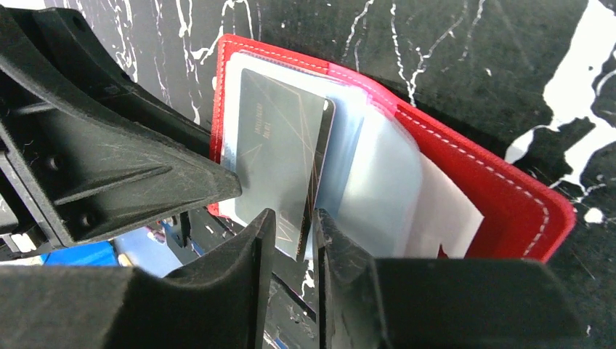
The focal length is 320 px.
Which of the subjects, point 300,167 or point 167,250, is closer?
point 300,167

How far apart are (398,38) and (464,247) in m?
0.077

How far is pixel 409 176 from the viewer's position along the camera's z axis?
117mm

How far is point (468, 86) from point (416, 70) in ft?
0.060

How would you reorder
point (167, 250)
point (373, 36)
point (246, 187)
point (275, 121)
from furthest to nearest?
point (167, 250) > point (246, 187) > point (275, 121) > point (373, 36)

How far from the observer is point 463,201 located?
105 millimetres

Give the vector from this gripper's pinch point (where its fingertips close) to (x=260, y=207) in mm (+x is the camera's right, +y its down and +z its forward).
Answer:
(-17, -2, 15)

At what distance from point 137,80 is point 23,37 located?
0.174 m

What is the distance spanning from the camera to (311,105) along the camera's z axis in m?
0.128

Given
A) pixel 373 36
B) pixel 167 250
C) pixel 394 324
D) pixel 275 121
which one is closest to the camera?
pixel 394 324

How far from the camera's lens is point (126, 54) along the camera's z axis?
0.285 metres

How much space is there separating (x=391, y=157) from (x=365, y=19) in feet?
0.172

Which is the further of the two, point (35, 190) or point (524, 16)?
point (35, 190)

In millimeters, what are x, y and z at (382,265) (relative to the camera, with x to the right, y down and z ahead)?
(9, 11, 39)

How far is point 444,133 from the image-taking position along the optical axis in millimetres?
106

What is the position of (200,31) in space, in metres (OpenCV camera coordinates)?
(-0.066, -0.090, 0.192)

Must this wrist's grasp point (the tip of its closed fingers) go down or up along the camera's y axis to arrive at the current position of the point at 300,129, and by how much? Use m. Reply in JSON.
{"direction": "up", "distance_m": 0.038}

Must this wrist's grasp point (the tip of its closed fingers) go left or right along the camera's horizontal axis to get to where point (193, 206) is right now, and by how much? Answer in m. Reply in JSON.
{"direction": "left", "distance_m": 0.050}

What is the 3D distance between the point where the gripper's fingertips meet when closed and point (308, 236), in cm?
1.6

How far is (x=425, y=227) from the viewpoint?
121 mm

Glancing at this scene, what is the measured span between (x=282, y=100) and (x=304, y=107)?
0.011m

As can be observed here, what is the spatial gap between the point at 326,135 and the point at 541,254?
0.274ft

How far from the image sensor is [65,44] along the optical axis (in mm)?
150

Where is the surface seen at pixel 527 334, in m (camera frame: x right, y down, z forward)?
(0.020, 0.014, 0.029)

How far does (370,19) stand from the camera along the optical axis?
0.115 meters

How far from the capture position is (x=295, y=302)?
0.227 meters

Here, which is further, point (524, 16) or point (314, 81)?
point (314, 81)
